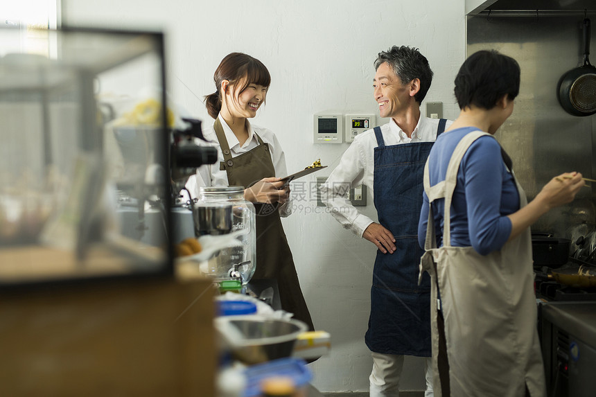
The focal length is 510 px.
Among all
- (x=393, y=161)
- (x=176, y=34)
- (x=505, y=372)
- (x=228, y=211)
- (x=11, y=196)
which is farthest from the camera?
(x=176, y=34)

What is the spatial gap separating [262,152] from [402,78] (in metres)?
0.64

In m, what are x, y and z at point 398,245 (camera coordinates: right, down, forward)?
(0.39, 0.18, 1.98)

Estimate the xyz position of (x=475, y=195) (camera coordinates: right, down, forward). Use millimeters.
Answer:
(441, -7, 1266)

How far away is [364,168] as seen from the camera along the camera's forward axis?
2123mm

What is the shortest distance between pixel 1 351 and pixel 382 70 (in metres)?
1.83

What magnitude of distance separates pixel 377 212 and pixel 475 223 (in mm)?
1030

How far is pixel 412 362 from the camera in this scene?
98.3 inches

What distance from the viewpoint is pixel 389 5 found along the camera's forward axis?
7.84 ft

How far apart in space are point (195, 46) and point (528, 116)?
1.59 meters

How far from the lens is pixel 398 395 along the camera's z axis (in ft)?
6.74

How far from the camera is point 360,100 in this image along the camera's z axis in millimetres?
2400

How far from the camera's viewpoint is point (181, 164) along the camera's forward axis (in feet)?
2.88

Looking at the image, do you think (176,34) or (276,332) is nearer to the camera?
(276,332)

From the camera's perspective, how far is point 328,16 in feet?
7.82

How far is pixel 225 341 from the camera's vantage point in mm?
649

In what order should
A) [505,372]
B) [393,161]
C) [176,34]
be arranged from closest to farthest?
[505,372] < [393,161] < [176,34]

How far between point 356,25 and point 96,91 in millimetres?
2045

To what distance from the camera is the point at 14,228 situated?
496 mm

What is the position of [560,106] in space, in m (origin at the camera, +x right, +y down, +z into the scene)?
(1.21, -0.43, 2.35)

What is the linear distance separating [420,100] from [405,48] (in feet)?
0.72

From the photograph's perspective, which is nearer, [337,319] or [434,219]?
[434,219]
